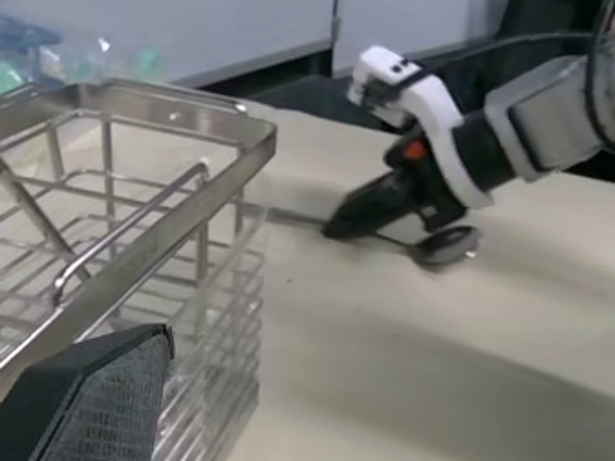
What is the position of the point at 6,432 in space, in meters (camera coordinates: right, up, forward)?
(-0.028, -0.019, 0.068)

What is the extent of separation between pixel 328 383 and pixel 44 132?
0.177 meters

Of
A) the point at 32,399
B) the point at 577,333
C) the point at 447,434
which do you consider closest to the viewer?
the point at 32,399

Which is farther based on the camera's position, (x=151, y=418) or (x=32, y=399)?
(x=151, y=418)

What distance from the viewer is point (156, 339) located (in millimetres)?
99

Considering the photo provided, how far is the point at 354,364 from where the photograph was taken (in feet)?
1.233

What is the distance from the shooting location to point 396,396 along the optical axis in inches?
13.96

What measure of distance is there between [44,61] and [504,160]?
378mm

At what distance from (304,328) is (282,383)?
0.051m

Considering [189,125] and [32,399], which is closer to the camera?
[32,399]

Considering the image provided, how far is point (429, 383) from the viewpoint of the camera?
0.365 m

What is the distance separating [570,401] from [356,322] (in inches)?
4.93

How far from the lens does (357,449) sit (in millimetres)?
319

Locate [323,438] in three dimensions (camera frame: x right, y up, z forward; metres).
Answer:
(0.007, -0.095, 0.324)

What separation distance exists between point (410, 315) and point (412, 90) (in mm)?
137

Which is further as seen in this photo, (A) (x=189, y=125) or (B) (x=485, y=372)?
(B) (x=485, y=372)

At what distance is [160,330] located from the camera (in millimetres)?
102

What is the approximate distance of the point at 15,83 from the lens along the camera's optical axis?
0.562 metres

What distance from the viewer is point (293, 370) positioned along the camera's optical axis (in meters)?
0.367

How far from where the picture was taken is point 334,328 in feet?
1.329

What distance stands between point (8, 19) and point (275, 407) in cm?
46.4

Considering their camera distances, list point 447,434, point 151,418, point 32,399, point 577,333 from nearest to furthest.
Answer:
point 32,399
point 151,418
point 447,434
point 577,333

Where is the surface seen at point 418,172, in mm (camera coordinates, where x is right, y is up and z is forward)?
(70, 36, 458)
